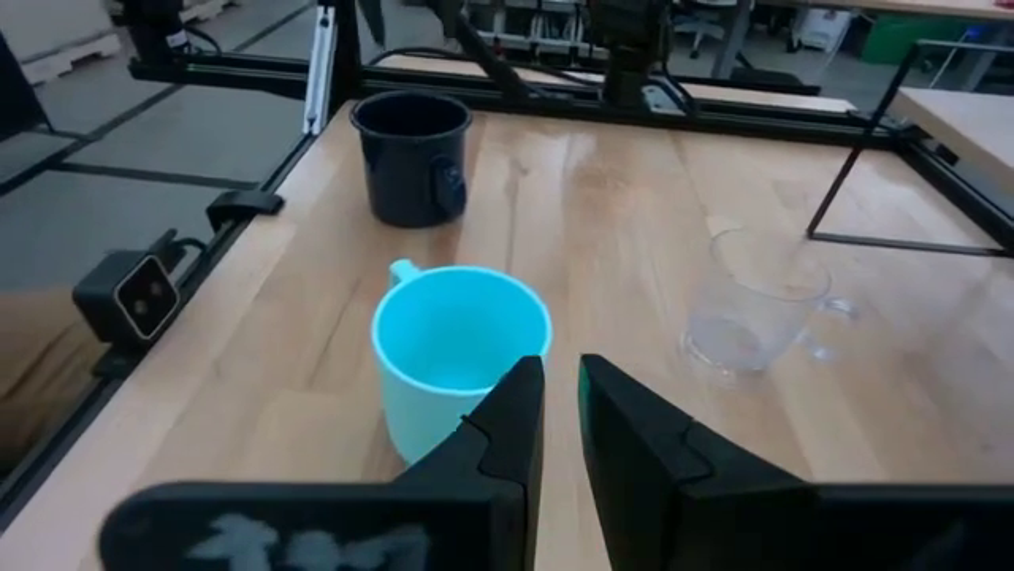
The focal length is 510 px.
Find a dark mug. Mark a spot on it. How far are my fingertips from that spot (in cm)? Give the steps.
Where the fingertips would meet: at (558, 375), depth ≈ 10.9 cm
Dark mug: at (414, 124), depth ≈ 46.9 cm
Forward = object depth - fingertip depth = 46.9 - 10.9 = 36.0 cm
Right of the fingertips ≈ -9.7 cm
Down from the fingertips ≈ -16.8 cm
Straight-line distance = sqrt(forward^2 + right^2 + down^2) = sqrt(36.0^2 + (-9.7)^2 + (-16.8)^2) = 40.9 cm
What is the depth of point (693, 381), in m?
0.346
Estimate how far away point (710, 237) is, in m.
0.480
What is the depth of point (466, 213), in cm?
47.8
